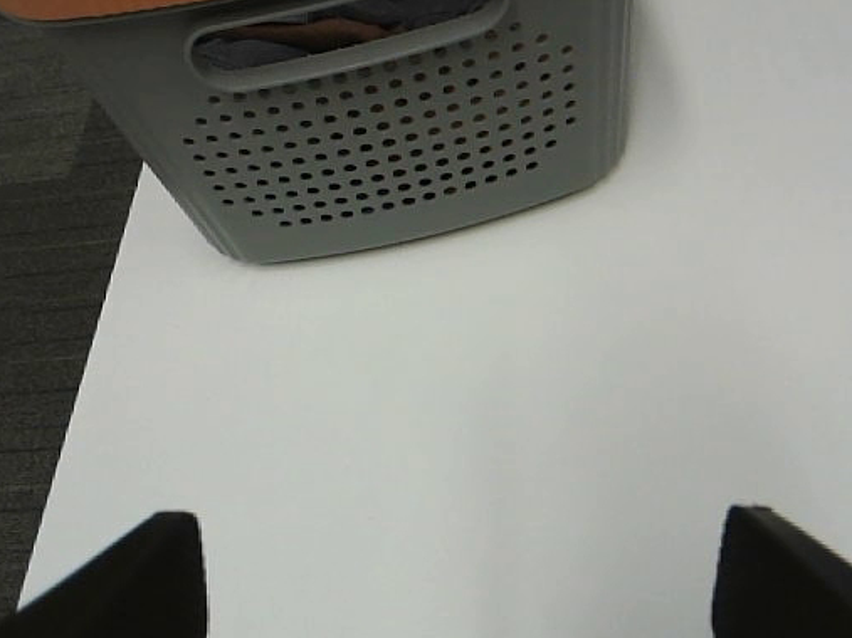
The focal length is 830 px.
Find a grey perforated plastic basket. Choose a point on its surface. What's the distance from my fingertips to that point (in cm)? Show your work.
Where the fingertips would meet: pixel (458, 568), depth ≈ 12.1 cm
Grey perforated plastic basket: pixel (468, 120), depth ≈ 36.1 cm
Ahead = object depth - fingertip depth = 36.1 - 12.1 = 24.0 cm
Right of the fingertips ≈ 0.4 cm
Down from the fingertips ≈ -13.2 cm
Distance = √(ahead² + right² + down²) = √(24.0² + 0.4² + (-13.2)²) = 27.4 cm
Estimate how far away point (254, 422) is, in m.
0.397
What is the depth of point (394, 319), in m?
0.413
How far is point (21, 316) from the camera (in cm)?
136.7
